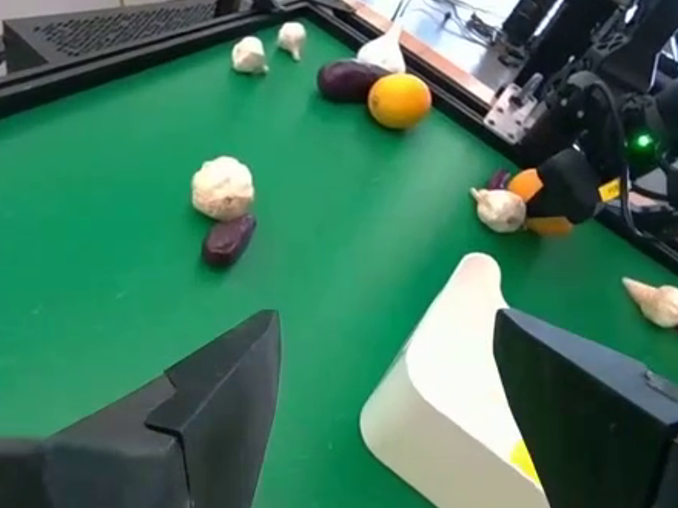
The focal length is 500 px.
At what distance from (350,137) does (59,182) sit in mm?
283

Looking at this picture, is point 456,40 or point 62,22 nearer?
point 62,22

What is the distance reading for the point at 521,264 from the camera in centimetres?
49.9

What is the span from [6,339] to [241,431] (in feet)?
0.81

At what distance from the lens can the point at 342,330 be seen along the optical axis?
357 millimetres

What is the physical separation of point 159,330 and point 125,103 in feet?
0.72

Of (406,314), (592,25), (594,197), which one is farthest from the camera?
(592,25)

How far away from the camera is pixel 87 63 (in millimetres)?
414

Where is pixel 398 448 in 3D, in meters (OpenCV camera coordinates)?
(0.034, 0.111, 0.283)

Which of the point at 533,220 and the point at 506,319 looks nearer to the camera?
the point at 506,319

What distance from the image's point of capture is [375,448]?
0.30m

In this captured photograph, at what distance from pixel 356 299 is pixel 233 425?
0.31m

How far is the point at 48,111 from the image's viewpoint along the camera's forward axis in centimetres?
38.0

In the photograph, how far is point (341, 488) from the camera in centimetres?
28.4

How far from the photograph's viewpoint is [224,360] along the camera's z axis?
0.257ft

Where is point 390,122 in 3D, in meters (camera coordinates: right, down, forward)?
(0.058, -0.146, 0.555)

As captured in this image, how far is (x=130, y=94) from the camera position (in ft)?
1.41

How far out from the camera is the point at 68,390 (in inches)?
10.26

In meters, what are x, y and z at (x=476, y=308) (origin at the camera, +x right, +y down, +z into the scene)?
(0.100, 0.040, 0.363)

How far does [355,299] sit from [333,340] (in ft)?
0.15

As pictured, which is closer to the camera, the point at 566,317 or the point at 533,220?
the point at 566,317

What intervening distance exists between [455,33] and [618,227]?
3378 mm

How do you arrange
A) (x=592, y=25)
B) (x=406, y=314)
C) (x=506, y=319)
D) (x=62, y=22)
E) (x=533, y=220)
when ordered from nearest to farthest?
(x=506, y=319)
(x=406, y=314)
(x=533, y=220)
(x=62, y=22)
(x=592, y=25)
